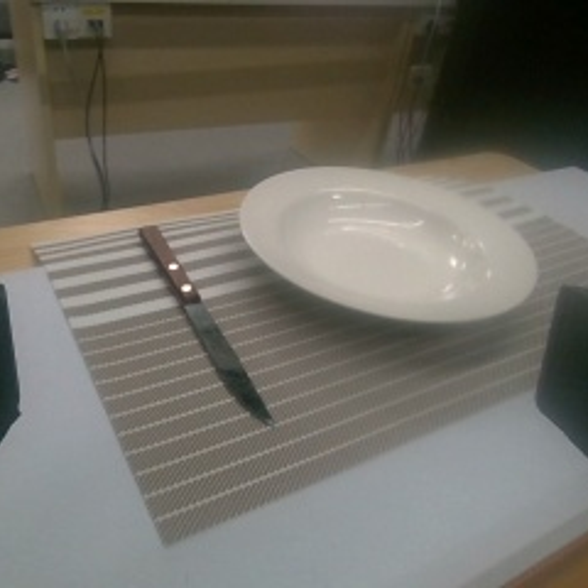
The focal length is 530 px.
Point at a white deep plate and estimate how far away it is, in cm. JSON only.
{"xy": [385, 243], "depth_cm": 43.4}
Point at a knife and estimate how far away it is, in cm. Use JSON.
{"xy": [204, 322], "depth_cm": 34.2}
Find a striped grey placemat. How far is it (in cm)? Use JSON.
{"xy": [351, 368], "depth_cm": 32.4}
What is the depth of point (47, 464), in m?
0.254
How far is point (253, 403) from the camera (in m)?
0.294
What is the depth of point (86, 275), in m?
0.380
